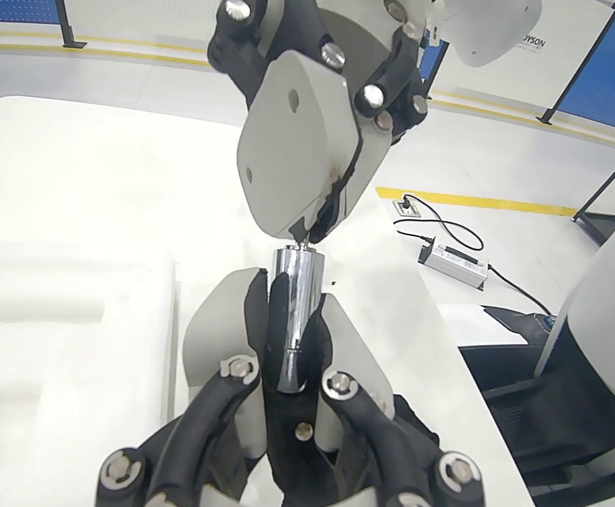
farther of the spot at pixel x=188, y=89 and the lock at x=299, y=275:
spot at pixel x=188, y=89
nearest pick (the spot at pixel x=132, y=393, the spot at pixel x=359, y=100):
spot at pixel x=359, y=100
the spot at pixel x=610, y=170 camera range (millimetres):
2937
